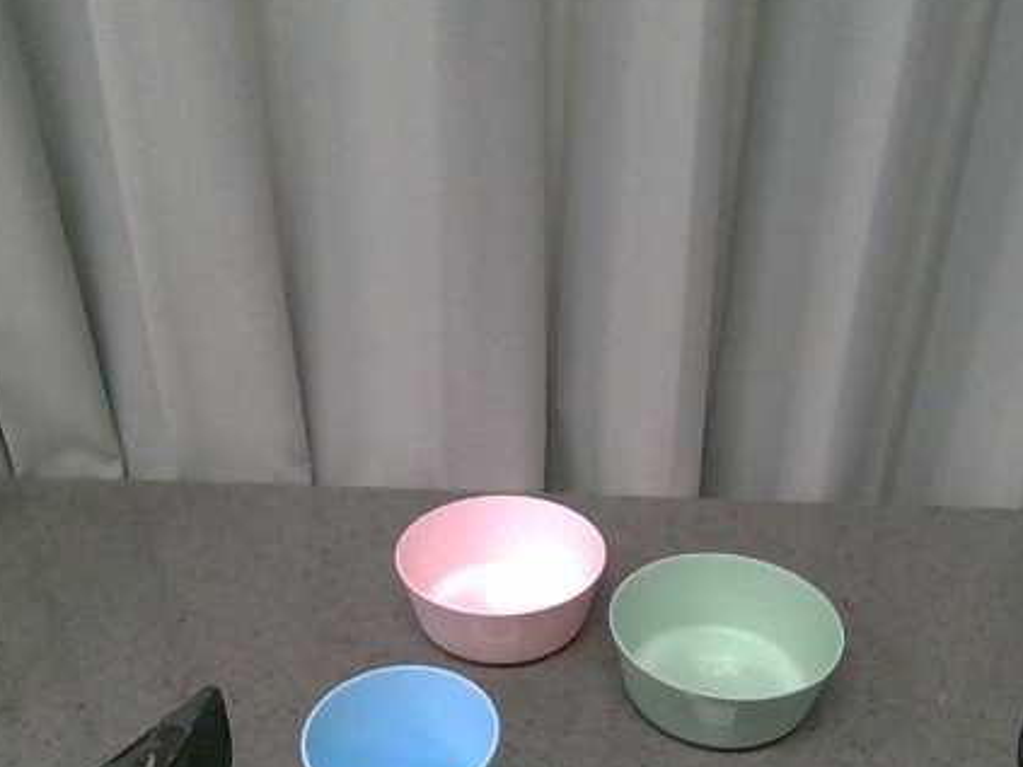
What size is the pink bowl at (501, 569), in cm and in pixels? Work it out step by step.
Physical span ≈ 11.2 cm
Opposite edges: (402, 579), (596, 579)
Apparent span = 596 - 402 = 194 px
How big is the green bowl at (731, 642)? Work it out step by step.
Physical span ≈ 11.3 cm
Opposite edges: (620, 652), (840, 652)
Apparent span = 840 - 620 = 220 px
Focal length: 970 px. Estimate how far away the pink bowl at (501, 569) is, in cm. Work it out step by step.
Distance = focal length * physical span / apparent span = 970 * 11.2 / 194 = 56.0 cm
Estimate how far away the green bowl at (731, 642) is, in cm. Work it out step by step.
Distance = focal length * physical span / apparent span = 970 * 11.3 / 220 = 49.8 cm
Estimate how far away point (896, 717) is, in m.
0.503
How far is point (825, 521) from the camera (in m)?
0.682
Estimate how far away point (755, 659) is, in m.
0.534
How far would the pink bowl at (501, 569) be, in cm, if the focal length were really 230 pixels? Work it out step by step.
Distance = focal length * physical span / apparent span = 230 * 11.2 / 194 = 13.3 cm
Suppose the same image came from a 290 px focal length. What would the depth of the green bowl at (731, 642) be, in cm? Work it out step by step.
Distance = focal length * physical span / apparent span = 290 * 11.3 / 220 = 14.9 cm
